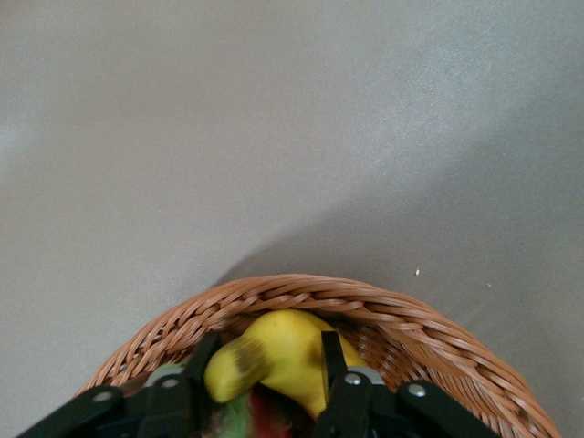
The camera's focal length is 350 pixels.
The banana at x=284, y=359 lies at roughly 151 mm from the camera.
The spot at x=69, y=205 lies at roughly 243 mm from the camera.
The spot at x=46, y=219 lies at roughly 246 mm from the camera.
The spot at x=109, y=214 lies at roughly 239 mm from the camera.
